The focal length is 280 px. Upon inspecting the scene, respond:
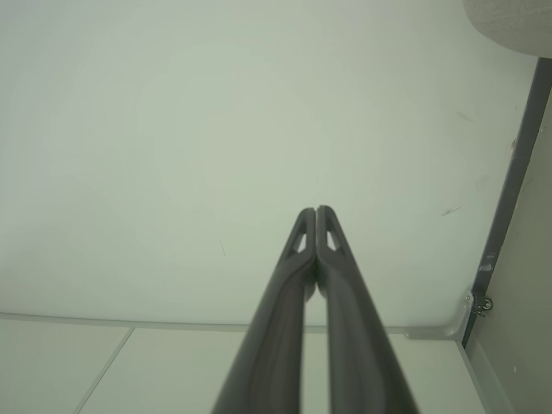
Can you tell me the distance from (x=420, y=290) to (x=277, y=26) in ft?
2.911

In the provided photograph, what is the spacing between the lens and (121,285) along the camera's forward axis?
1.059 metres

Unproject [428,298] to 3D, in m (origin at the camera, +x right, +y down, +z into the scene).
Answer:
(0.525, 0.317, 0.936)

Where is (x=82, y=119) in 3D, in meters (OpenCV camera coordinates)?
(-0.498, -0.226, 0.766)

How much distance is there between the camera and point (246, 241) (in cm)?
90.9

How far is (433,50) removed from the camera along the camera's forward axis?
1.958 ft

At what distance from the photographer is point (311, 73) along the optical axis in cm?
65.4

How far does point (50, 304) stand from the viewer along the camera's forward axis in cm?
116.8

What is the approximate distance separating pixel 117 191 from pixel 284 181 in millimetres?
487

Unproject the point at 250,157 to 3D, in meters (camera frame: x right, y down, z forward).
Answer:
(-0.068, -0.132, 0.776)

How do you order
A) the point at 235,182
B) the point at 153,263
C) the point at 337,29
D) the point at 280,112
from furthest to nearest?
the point at 153,263, the point at 235,182, the point at 280,112, the point at 337,29

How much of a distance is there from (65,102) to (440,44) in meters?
0.913

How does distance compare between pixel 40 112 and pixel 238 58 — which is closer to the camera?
pixel 238 58

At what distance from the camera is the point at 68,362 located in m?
0.978

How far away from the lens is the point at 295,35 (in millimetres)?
621

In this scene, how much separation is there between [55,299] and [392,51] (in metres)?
1.422

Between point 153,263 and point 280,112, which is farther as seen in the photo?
point 153,263

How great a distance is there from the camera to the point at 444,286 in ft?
2.964

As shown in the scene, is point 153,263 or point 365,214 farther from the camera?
point 153,263

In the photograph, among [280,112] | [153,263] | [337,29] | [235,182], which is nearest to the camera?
[337,29]

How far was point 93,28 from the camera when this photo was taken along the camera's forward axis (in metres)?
0.658

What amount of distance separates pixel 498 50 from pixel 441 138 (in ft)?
0.712

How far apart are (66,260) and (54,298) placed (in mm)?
244
